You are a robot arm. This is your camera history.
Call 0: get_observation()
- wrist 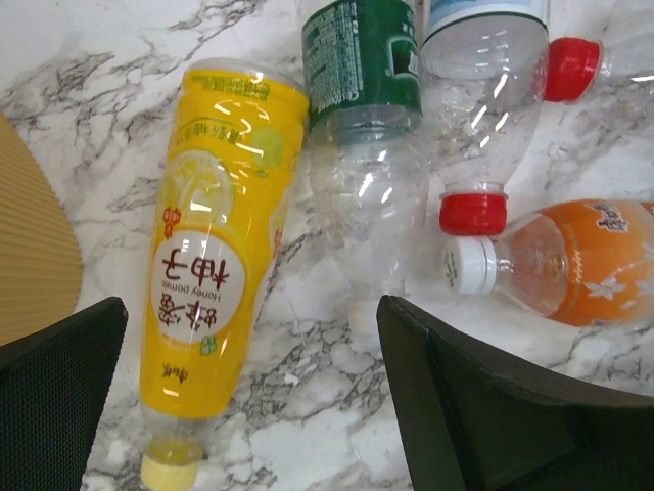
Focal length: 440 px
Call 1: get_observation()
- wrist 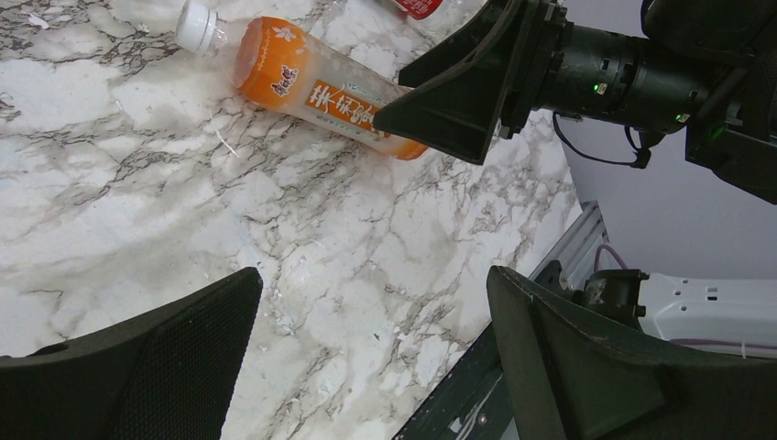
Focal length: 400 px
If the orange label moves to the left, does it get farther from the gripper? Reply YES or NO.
YES

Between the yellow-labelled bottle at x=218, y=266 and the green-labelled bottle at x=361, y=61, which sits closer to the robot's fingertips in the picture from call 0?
the yellow-labelled bottle

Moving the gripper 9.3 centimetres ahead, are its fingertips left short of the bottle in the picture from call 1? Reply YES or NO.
YES

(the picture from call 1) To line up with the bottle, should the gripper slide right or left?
left

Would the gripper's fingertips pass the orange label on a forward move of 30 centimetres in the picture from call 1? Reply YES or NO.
YES

